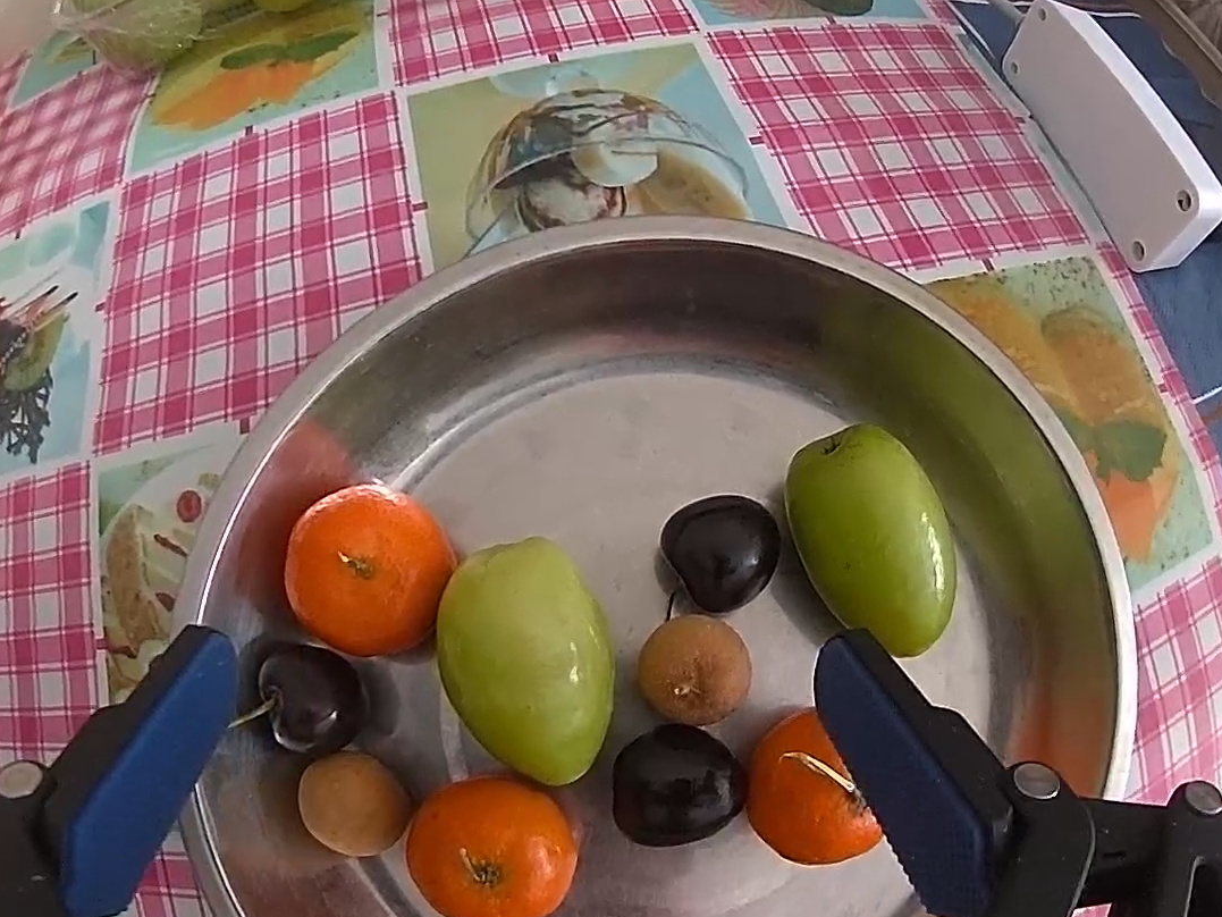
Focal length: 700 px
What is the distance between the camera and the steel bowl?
Around 18.8 centimetres.
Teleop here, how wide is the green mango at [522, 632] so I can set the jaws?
Around 3.6 centimetres.
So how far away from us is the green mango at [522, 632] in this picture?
Around 13.4 centimetres.
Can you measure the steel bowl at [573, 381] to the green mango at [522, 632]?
Around 7.6 centimetres.
